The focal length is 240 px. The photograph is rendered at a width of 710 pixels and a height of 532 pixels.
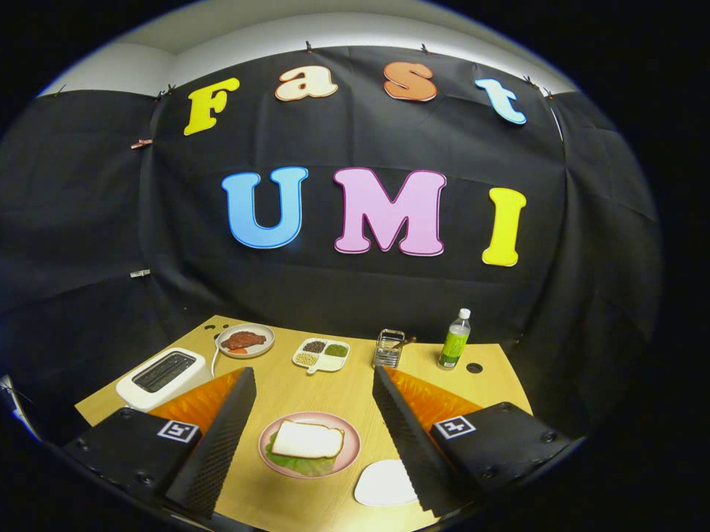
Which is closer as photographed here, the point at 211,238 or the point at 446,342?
the point at 446,342

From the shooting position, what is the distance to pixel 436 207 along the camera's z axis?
2.328 ft

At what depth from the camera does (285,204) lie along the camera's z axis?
753 mm

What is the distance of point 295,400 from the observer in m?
0.475

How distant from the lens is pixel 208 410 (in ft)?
0.264

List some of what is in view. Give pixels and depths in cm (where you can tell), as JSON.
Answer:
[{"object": "white divided dish", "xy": [322, 355], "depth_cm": 65.7}, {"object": "wooden counter", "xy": [288, 487]}, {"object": "upright bottle", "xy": [455, 338], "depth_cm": 57.3}, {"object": "round dish", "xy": [245, 340], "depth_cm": 68.4}, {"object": "white toaster", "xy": [162, 377], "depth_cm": 29.4}, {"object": "small metal holder", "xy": [388, 348], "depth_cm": 62.9}]

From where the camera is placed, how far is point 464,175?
0.677m

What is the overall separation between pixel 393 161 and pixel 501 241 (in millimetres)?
467

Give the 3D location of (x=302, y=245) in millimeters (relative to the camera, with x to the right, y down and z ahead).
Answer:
(-173, -78, 784)

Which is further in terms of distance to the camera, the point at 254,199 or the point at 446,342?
the point at 254,199

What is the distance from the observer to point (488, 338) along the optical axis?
0.805 meters

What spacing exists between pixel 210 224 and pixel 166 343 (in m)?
0.727

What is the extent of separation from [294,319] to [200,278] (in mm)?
458

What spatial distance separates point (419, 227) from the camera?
73.1 cm

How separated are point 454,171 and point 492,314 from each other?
1.902ft

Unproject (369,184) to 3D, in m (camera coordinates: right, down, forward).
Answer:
(0.051, -0.288, 0.711)

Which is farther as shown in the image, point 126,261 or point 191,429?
point 126,261

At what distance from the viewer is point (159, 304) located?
0.854 m
